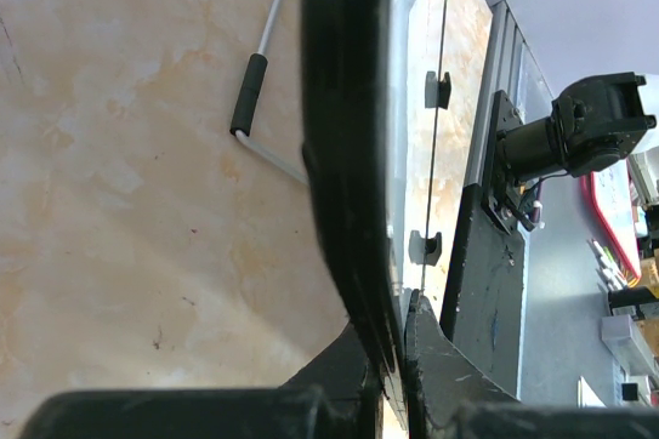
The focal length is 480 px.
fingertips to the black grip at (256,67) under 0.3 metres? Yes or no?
Yes
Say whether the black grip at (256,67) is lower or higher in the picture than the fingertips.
Higher
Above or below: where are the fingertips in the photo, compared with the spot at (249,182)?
Below
